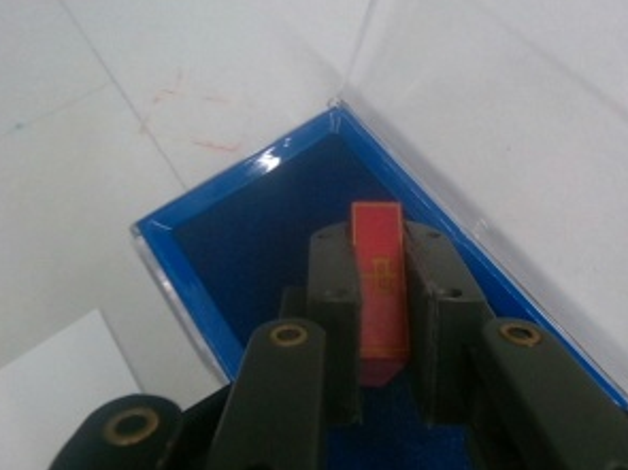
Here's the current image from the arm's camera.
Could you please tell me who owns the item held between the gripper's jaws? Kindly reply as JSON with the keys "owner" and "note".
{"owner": null, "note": "The photo does not show who owns the item, so I can't tell."}
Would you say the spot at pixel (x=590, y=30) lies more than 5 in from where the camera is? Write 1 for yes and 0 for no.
1
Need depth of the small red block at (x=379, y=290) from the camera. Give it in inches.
3.6 in
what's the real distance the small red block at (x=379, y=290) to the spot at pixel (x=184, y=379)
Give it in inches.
3.3 in
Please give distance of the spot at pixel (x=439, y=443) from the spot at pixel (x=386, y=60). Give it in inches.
6.0 in
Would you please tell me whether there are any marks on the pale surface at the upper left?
Yes, faint reddish marks.
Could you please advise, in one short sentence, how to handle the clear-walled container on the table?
Lift it gently with support from below, as its clear walls may crack or scratch.
